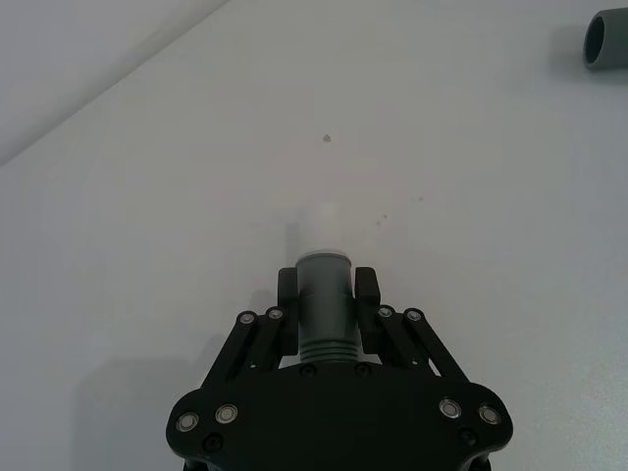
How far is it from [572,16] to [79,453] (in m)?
0.374

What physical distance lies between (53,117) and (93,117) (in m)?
0.046

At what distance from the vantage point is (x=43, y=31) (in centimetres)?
25.8

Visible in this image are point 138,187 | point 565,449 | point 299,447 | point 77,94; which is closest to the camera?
point 299,447

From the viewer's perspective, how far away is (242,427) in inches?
3.76

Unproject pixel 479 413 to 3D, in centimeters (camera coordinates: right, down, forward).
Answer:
(4.3, 4.6, 9.9)

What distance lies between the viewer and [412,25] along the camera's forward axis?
0.267 meters

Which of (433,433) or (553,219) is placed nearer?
(433,433)

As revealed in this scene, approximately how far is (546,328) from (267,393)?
123 millimetres

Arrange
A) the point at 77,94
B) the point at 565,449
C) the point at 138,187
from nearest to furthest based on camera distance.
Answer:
the point at 565,449, the point at 138,187, the point at 77,94

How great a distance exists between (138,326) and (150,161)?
0.347 feet

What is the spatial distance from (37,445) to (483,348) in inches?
7.57

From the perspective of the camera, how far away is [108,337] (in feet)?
0.601

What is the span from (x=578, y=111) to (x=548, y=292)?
116 mm

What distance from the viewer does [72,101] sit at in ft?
0.961

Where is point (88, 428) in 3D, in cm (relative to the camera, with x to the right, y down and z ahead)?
(-9.6, 8.2, 16.4)

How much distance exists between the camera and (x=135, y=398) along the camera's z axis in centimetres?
16.7

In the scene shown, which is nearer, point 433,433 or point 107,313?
point 433,433

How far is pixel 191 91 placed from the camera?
0.873ft

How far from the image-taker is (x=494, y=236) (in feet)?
0.598

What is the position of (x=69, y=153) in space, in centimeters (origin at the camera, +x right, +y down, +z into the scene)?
(-16.1, -5.5, 25.3)

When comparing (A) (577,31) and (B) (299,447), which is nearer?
(B) (299,447)

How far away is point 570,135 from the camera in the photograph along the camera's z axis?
0.207 m
